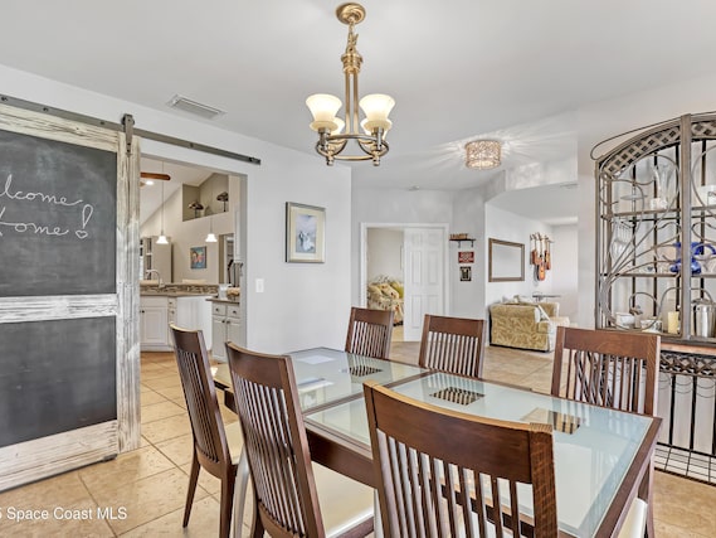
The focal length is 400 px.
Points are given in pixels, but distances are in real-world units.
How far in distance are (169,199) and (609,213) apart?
30.9 ft

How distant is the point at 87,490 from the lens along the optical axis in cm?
227

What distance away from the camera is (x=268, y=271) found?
3.61 metres

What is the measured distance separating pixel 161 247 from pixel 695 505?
33.2 feet

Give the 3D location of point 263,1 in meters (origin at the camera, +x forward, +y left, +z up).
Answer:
(1.74, 0.41, 1.16)

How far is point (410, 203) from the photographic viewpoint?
688cm

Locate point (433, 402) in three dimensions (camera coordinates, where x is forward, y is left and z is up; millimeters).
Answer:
(1687, -318, -562)

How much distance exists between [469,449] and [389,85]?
2.32 meters

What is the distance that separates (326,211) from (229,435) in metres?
2.61

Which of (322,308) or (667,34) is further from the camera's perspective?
(322,308)

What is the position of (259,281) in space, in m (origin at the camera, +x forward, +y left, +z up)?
(3.54, 0.87, -0.11)

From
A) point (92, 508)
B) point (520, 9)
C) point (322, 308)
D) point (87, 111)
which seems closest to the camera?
point (520, 9)

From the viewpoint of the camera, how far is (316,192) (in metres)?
4.05

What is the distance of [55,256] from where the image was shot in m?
2.44

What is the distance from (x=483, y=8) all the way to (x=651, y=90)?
157cm

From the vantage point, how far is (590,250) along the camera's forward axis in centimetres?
284

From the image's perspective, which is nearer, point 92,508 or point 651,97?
point 92,508

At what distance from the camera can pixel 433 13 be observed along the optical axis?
1.81m

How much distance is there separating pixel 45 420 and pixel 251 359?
6.64 ft

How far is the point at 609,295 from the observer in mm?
2681

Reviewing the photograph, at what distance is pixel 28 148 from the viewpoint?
234 centimetres

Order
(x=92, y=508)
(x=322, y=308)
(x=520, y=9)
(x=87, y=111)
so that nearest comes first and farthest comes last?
(x=520, y=9) → (x=92, y=508) → (x=87, y=111) → (x=322, y=308)
